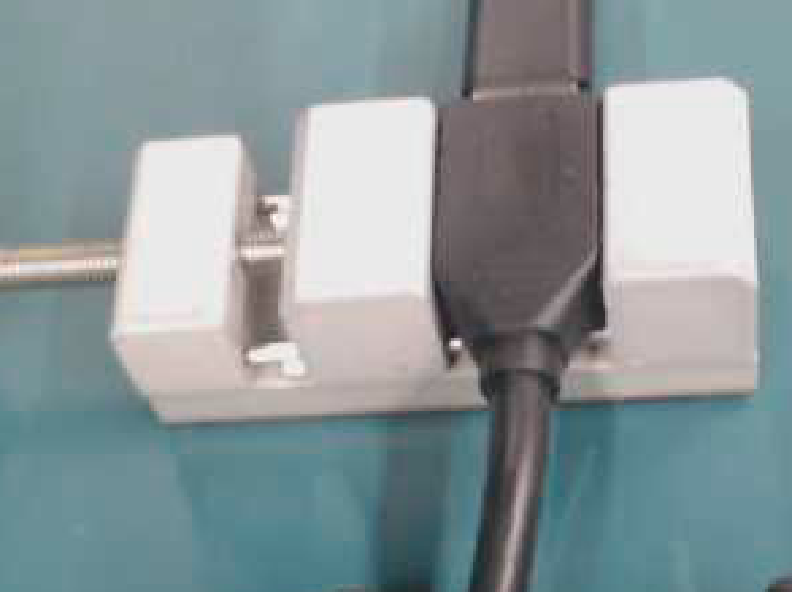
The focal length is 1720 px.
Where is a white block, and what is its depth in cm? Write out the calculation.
Location: (679, 147)
Opposite edges: (681, 82), (681, 368)
Apparent span = 368 - 82 = 286 px
Real span ~ 2.5 cm
Depth = focal length * real span / apparent span = 1720 * 2.5 / 286 = 15.0 cm
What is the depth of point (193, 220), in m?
0.157
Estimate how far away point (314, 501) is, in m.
0.163
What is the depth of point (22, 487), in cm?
16.8
